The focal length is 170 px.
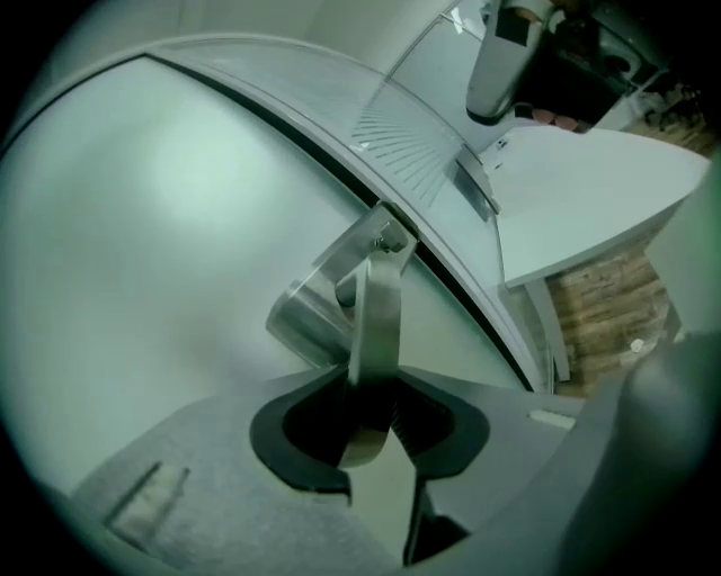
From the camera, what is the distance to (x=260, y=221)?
0.13m

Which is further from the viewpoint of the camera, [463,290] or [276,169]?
[463,290]

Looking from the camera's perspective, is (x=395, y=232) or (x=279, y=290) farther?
(x=395, y=232)

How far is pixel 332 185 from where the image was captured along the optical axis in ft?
0.63

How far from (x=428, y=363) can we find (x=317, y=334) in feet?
0.46

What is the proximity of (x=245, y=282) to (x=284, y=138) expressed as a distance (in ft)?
0.70

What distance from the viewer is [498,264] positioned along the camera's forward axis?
38.4cm

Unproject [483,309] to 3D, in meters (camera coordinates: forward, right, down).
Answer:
(0.237, 0.196, 0.040)

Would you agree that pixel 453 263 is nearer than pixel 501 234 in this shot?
Yes

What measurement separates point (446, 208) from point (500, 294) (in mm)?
233

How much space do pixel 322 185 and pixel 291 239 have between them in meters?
0.09

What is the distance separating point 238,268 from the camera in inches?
4.42

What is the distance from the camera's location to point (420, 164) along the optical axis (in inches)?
13.91

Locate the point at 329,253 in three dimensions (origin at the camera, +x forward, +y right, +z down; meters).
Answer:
(0.142, -0.028, -0.027)

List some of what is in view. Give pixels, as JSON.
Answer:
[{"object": "metal lever handle", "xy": [375, 303]}]

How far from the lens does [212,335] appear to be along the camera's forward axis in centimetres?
9.0

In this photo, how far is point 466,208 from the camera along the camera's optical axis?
0.41 metres

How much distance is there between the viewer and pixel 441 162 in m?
0.47
